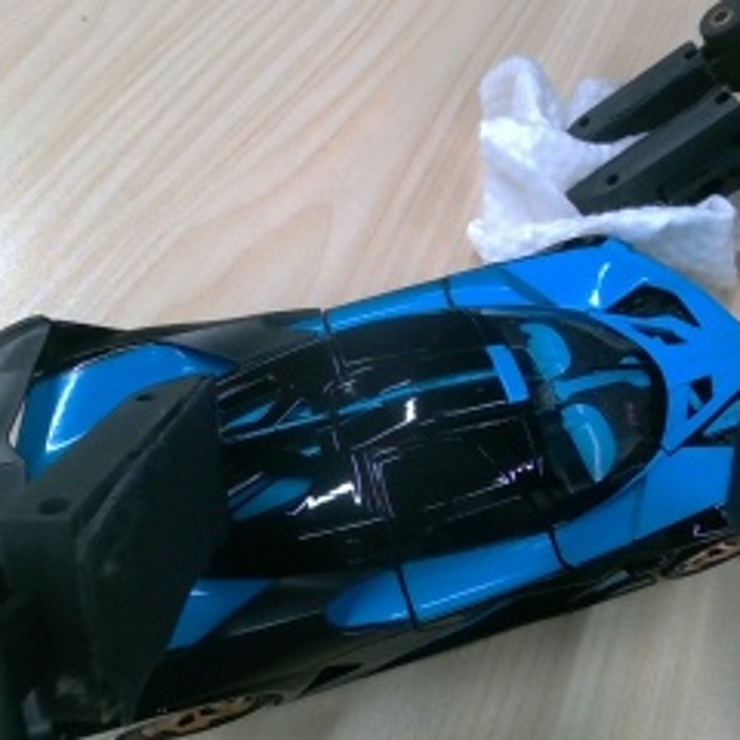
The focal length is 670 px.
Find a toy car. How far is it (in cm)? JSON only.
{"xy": [479, 423], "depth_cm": 10.5}
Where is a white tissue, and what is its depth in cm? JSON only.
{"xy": [538, 161], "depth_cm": 15.6}
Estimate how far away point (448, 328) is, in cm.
11.7
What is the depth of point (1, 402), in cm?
10.6
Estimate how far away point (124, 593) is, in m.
0.065
